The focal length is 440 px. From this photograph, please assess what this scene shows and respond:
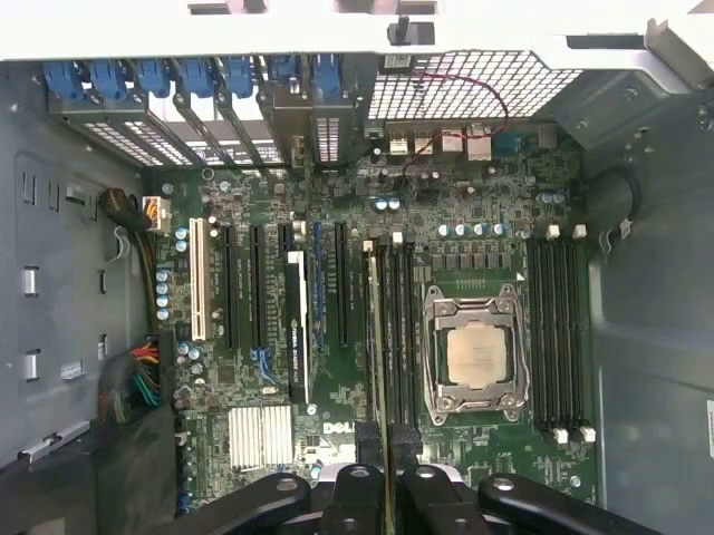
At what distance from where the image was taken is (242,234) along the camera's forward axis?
325 millimetres

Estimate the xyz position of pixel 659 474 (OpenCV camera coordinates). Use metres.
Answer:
(0.186, 0.123, 0.267)

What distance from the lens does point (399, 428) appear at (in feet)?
0.508

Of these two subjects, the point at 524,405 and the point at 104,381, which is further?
the point at 524,405

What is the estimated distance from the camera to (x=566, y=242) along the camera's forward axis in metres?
0.328

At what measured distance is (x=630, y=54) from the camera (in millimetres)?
200

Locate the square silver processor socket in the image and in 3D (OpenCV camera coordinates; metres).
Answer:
(479, 354), at (0.090, 0.059, 0.321)

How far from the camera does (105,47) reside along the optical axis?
173 millimetres

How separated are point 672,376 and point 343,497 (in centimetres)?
24.4

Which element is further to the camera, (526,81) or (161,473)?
(161,473)

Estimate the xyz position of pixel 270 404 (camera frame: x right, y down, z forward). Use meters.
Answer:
(-0.061, 0.094, 0.320)

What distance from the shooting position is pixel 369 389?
324 mm

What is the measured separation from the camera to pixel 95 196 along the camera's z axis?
25.7 centimetres

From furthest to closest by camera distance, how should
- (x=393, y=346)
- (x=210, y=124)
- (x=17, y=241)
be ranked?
(x=393, y=346), (x=210, y=124), (x=17, y=241)

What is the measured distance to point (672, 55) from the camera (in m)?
0.196

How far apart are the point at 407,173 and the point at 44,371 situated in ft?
0.833

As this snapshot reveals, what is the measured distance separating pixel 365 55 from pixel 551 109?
0.158 m

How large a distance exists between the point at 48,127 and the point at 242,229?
135mm
